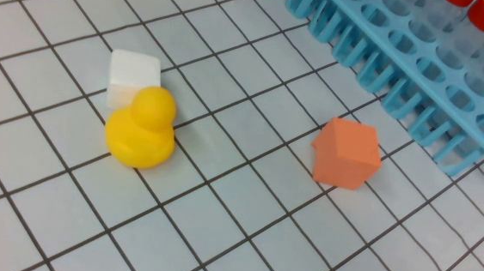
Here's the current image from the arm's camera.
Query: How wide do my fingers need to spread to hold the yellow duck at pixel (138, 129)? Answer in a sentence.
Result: The real-world width of the yellow duck at pixel (138, 129) is close to 4.3 cm.
